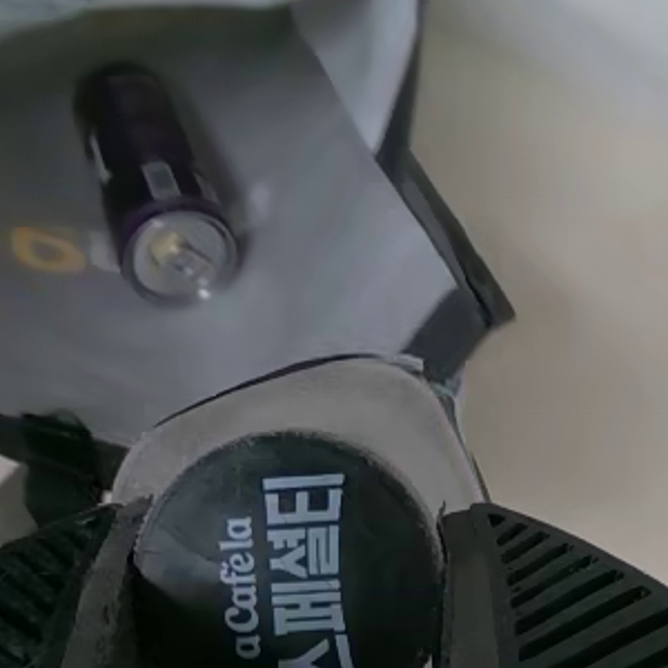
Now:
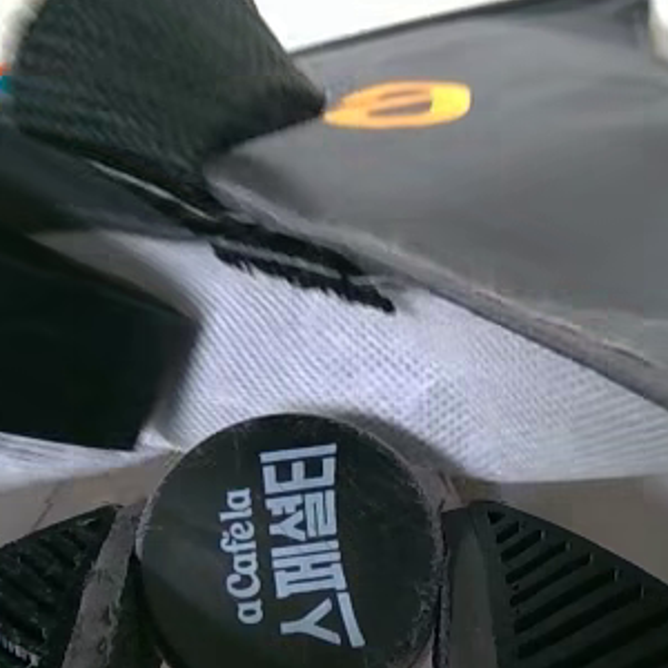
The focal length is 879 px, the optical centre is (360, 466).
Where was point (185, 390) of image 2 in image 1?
out of view
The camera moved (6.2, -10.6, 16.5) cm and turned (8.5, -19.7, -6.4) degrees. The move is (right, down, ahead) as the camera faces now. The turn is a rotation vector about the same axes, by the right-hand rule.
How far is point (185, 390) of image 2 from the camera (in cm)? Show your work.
Match in image 1: out of view, so can't triangulate
Depth ~ 13.5 cm
